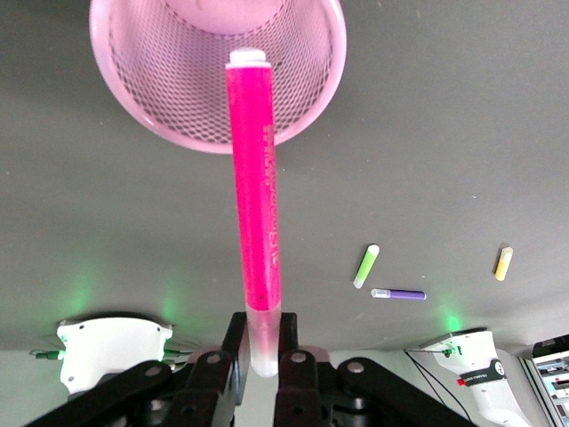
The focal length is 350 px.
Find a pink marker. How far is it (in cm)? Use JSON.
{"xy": [247, 70], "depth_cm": 11.2}
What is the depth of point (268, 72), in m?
0.116
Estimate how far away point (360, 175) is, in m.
0.348
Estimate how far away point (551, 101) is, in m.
0.296
